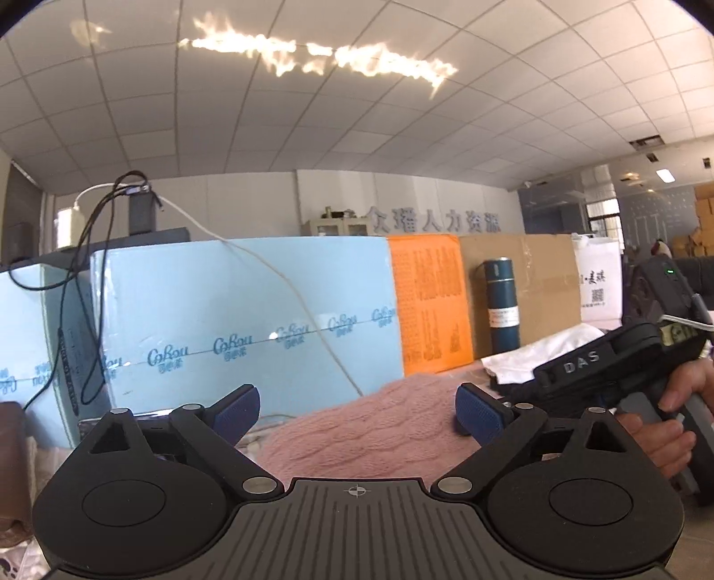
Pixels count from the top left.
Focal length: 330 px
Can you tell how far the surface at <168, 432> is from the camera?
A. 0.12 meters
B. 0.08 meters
B
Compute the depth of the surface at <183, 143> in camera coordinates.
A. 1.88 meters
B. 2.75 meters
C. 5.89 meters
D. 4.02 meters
B
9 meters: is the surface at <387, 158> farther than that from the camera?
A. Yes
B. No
B
